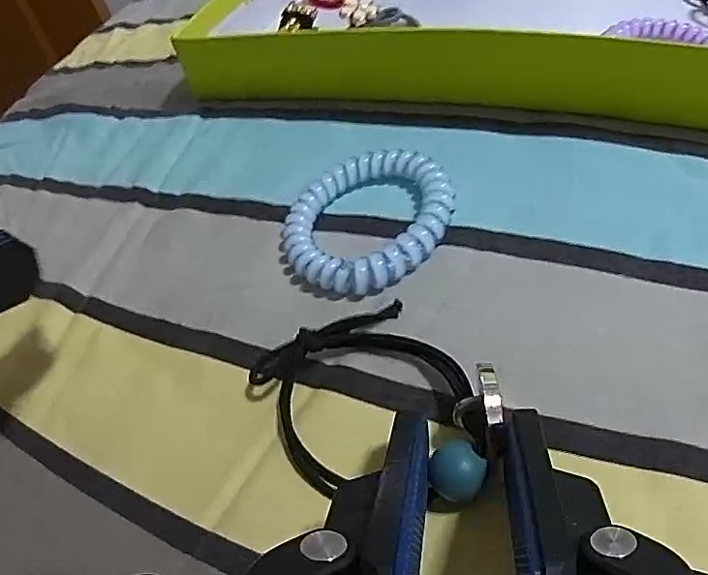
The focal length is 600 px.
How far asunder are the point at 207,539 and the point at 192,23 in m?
0.224

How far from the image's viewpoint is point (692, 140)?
166 mm

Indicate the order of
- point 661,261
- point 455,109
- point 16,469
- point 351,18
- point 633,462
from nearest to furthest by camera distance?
1. point 633,462
2. point 661,261
3. point 16,469
4. point 455,109
5. point 351,18

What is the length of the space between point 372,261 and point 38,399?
124 millimetres

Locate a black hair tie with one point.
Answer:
(284, 417)

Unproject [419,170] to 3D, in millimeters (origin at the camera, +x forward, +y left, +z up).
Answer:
(182, -20, 36)

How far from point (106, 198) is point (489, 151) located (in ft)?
0.529

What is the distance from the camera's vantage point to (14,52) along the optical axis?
995mm

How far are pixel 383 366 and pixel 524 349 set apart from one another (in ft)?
0.117

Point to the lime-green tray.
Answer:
(523, 78)

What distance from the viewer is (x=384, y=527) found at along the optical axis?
0.268 ft

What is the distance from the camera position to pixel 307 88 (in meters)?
0.231

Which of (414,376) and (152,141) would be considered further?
(152,141)

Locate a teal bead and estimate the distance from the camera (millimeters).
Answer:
(459,469), 118 millimeters

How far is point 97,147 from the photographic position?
0.898ft

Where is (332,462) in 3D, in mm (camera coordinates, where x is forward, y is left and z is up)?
(138, 6, -41)

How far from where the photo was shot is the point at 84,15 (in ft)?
3.090

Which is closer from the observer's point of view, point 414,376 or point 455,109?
point 414,376

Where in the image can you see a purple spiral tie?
(662,31)

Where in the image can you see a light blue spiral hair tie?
(368, 278)

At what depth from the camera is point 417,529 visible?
8.9cm

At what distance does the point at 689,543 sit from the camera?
3.95 inches
